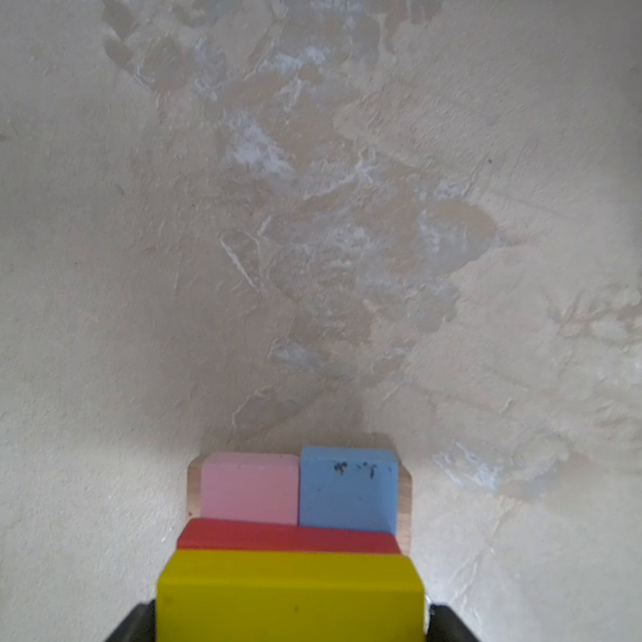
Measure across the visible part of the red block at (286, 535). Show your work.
Physical size ≈ 5.9 cm
Endpoints: (182, 533), (394, 539)
Size in pixels = √((394 − 182)² + (539 − 533)²) = 212 px
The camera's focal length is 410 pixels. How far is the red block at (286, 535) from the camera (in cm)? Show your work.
Distance from the camera = focal length × physical size / size in pixels = 410 × 5.9 / 212 = 11.4 cm
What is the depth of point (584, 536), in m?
0.147
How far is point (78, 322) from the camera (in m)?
0.155
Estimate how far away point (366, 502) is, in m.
0.121
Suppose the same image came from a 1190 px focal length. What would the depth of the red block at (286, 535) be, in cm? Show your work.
Distance from the camera = focal length × physical size / size in pixels = 1190 × 5.9 / 212 = 33.1 cm
